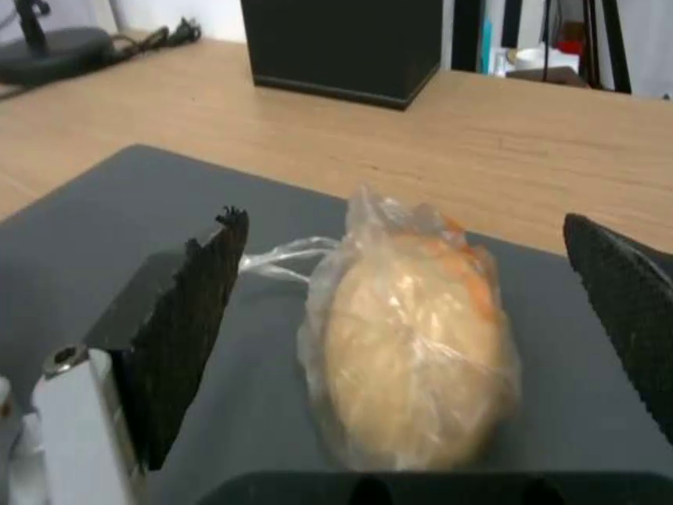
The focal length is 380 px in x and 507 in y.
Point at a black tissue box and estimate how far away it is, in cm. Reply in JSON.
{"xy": [340, 28], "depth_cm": 38.7}
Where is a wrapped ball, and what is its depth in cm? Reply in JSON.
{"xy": [410, 353], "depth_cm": 13.2}
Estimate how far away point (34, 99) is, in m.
0.476
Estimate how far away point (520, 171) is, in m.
0.293
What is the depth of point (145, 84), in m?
0.495
